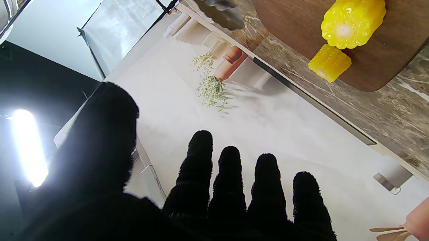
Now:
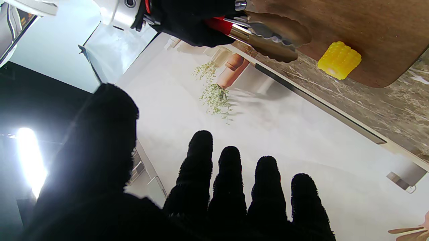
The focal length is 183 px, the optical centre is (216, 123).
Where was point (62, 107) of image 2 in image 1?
[60, 91]
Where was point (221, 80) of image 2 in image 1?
[218, 73]
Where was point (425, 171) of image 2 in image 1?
[411, 174]
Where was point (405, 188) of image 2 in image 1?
[389, 190]
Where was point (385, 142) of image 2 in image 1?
[375, 143]
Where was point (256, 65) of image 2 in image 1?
[254, 59]
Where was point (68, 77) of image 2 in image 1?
[66, 60]
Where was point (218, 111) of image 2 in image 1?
[214, 104]
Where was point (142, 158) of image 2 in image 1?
[137, 146]
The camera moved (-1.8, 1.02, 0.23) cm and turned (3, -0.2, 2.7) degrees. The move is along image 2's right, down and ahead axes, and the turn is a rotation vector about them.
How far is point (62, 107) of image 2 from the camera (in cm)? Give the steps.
In image 1: (60, 91)
Lens distortion: small
Corrected for the turn = (60, 91) rotated by (-3, 0.2, -2.7) degrees = (61, 108)
Parallax in x = 61 - 62 = -1 px, too small to triangulate
Depth ≈ 265.1 cm
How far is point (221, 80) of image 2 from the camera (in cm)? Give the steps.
In image 1: (218, 73)
Lens distortion: small
Corrected for the turn = (218, 73) rotated by (-3, 0.2, -2.7) degrees = (217, 83)
Parallax in x = 217 - 221 = -4 px, too small to triangulate
Depth ≈ 82.8 cm
